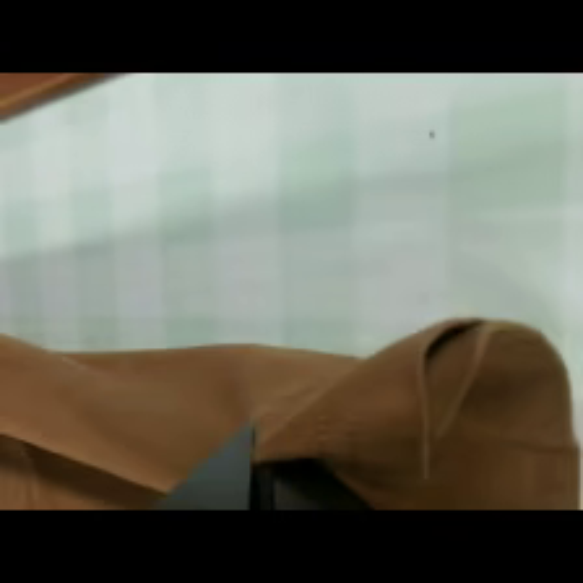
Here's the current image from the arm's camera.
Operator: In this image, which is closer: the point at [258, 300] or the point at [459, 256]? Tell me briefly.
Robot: The point at [459, 256] sits closer.
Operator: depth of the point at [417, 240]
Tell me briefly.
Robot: It's 23.4 centimetres away.
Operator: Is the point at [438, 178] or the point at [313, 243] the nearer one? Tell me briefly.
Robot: The point at [438, 178], by the look of it.
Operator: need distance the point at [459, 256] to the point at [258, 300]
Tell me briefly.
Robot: Best guess: 9.9 centimetres.
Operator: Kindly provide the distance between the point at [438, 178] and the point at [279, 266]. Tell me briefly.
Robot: About 8.2 centimetres.
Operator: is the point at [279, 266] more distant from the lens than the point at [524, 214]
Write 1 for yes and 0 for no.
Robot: 1
